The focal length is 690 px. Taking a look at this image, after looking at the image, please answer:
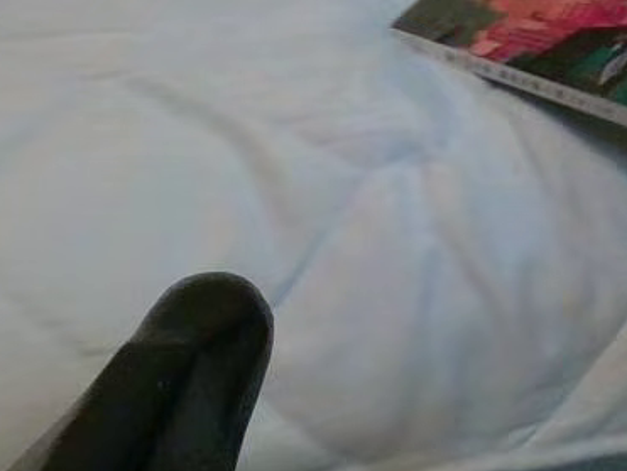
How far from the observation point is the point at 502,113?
27.9 cm

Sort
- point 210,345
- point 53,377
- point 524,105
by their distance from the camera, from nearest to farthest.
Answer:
point 210,345 → point 53,377 → point 524,105

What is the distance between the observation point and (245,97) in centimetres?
29.0

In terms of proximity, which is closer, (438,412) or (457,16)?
(438,412)

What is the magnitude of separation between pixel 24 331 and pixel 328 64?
0.159 m

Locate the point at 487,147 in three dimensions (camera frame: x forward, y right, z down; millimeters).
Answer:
(269, 70, -35)

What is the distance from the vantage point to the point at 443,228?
252 millimetres

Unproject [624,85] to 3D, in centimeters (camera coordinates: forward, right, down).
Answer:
(24.3, 11.5, -5.6)

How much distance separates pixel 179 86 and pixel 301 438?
152 millimetres

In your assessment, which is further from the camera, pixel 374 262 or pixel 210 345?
pixel 374 262

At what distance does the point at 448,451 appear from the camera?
245 millimetres

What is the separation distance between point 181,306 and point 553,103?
23.1cm

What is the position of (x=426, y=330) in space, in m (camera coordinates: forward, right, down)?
(0.240, 0.041, 0.034)

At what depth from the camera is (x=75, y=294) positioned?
0.241 metres

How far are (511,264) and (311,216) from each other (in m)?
0.076

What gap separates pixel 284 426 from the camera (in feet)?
0.768

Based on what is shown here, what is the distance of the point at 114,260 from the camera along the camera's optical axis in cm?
24.6

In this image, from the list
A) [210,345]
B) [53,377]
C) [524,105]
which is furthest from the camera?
[524,105]

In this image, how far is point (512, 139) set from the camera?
27.1 cm

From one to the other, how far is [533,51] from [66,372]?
213 millimetres

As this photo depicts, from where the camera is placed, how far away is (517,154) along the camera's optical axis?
10.50 inches

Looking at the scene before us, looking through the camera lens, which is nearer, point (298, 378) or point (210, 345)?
point (210, 345)

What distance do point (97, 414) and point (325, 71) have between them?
0.246 meters
